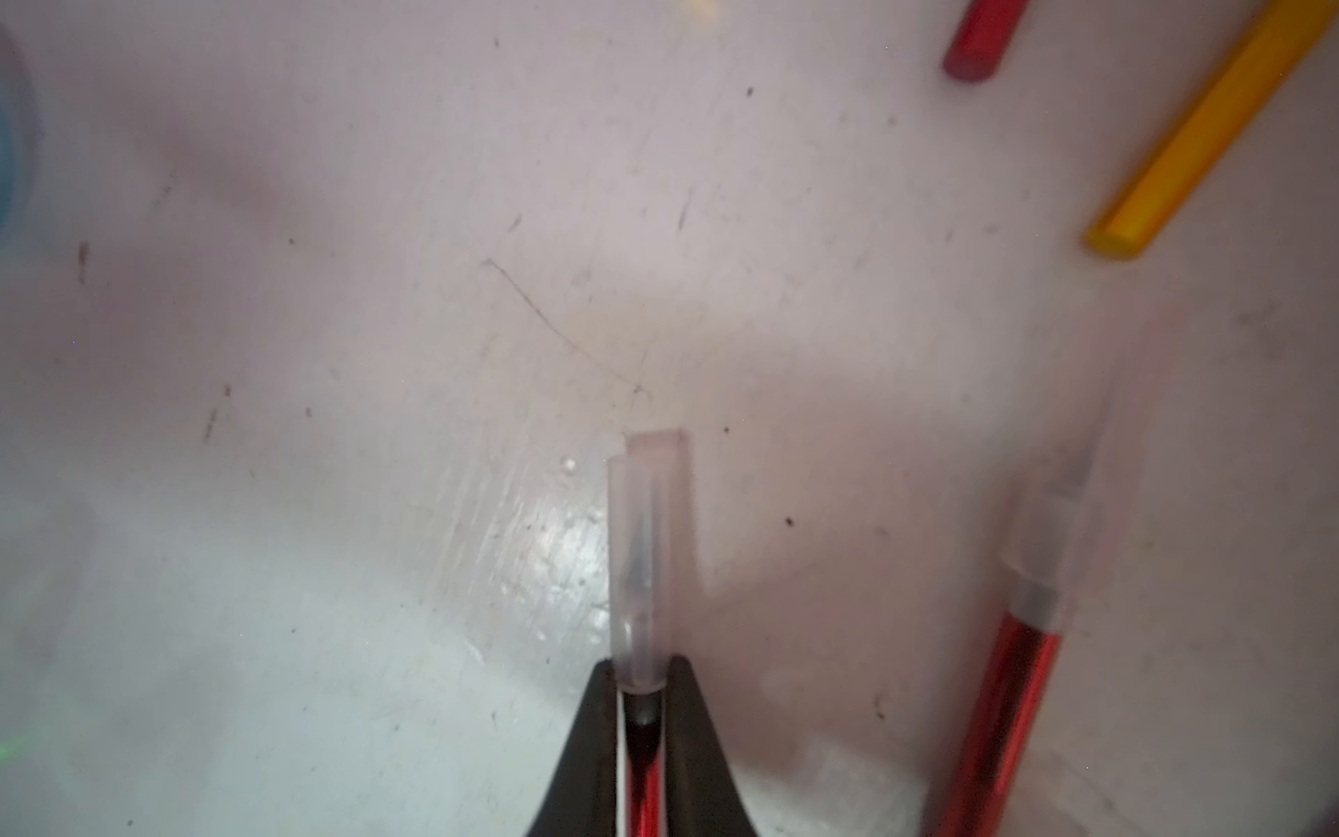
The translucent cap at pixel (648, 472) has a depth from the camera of nine centimetres.
